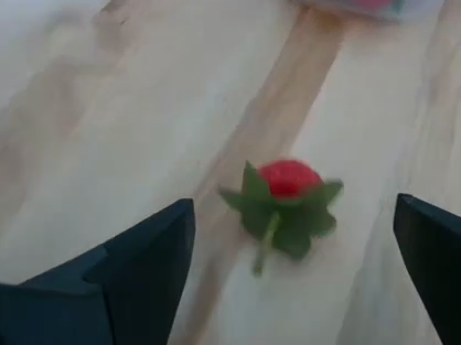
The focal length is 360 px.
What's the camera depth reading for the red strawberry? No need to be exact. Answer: approximately 5 inches
